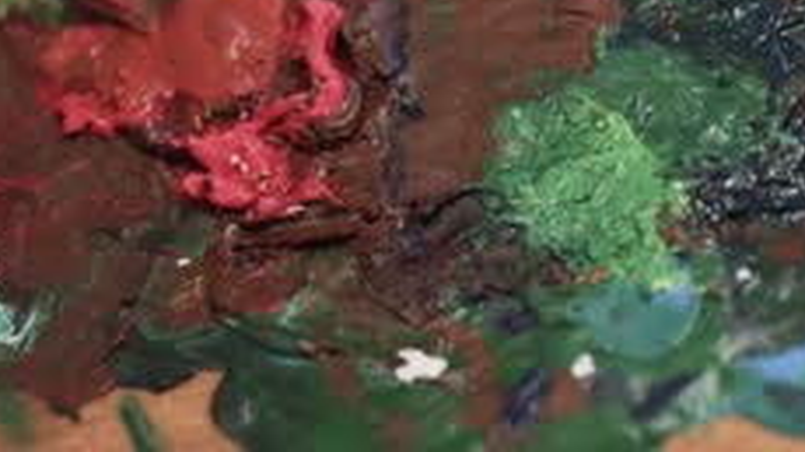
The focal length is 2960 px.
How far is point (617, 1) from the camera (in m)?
0.536
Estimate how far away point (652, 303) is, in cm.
48.2
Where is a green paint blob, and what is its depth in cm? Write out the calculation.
Pixel: (582, 183)
Opposite edges: (509, 106), (666, 275)
Apparent span = sqrt((666 - 509)^2 + (275 - 106)^2) = 231 px
Physical span ≈ 3.9 cm
Depth = focal length * physical span / apparent span = 2960 * 3.9 / 231 = 50.0 cm
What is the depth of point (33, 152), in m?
0.540
